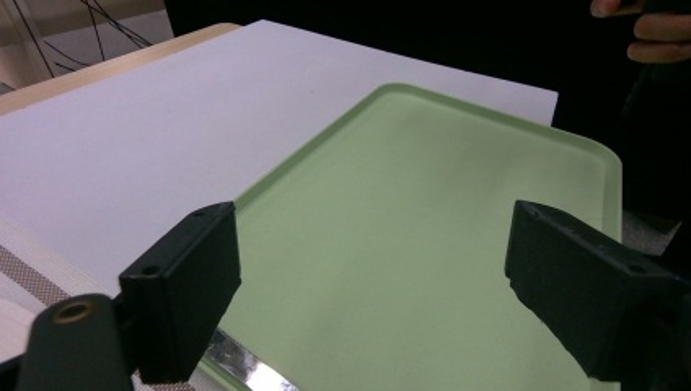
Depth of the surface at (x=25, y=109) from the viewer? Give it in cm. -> around 36.7 centimeters
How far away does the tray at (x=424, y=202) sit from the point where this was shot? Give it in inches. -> around 12.2 inches
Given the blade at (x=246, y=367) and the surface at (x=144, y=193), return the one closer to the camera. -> the blade at (x=246, y=367)
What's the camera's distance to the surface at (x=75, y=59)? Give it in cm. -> around 171.0 centimeters
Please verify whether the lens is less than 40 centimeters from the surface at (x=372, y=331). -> yep
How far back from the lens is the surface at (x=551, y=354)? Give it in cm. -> around 21.3 centimeters
